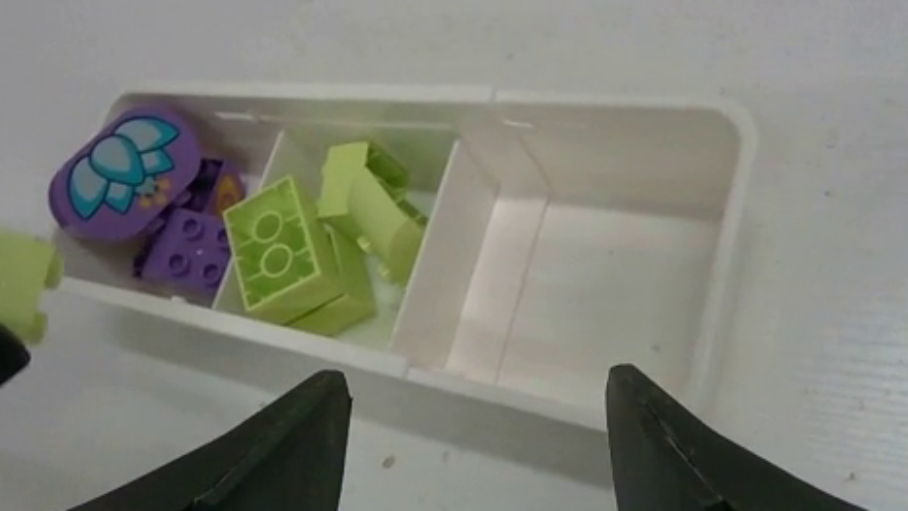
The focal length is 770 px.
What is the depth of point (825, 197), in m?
0.26
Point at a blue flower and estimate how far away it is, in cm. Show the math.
Location: (121, 168)
Endpoints: (73, 205), (175, 130)
Span in pixels = √((175 - 73)² + (205 - 130)²) = 127 px
Actual span ≈ 5.0 cm
Depth = focal length × actual span / span in pixels = 770 × 5.0 / 127 = 30.3 cm
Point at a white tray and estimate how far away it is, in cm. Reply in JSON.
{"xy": [574, 259], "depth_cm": 28.4}
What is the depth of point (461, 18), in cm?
35.2
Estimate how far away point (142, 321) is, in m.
0.37
